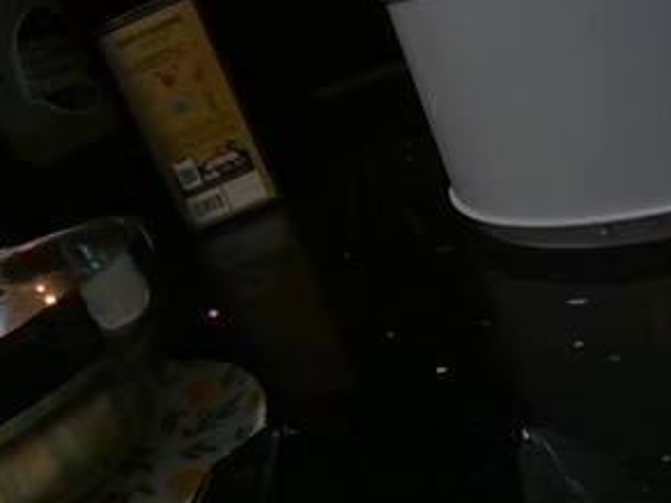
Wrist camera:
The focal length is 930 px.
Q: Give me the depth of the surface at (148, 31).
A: 58.9 cm
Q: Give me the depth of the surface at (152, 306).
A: 30.1 cm
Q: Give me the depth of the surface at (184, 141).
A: 60.4 cm
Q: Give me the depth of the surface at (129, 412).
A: 29.2 cm
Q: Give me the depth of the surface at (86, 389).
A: 27.0 cm
